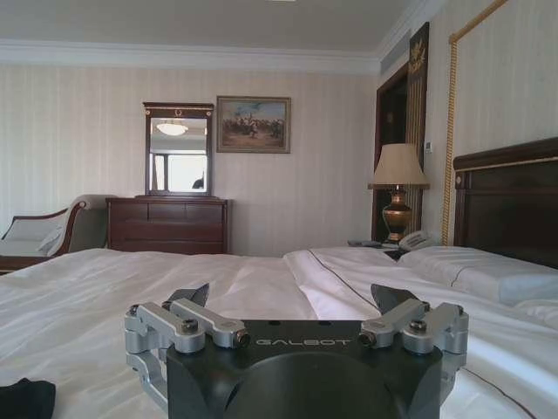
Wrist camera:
> What is the distance between the camera and pixel (462, 58), in metres? Use a full sentence.
The distance between the camera and pixel (462, 58) comes out to 2.08 metres.
> What's the camera's distance to the T-shirt seen at (27, 398), in metres? Use a full sentence.
The T-shirt seen at (27, 398) lies at roughly 0.51 metres from the camera.
> how far away is pixel (539, 61) from the camera in this shot
(Unit: metres) Use a full sentence.
Relative to the camera, pixel (539, 61) sits at a depth of 1.49 metres.
> Can you see whether pixel (34, 183) or pixel (486, 350) is farther from the camera? Use a full sentence.
In terms of distance to the camera, between pixel (34, 183) and pixel (486, 350) the larger belongs to pixel (34, 183).
> Checking: how far is pixel (343, 226) from my camera right now, in metres? Tell me briefly.
Looking through the camera, pixel (343, 226) is about 3.78 metres away.
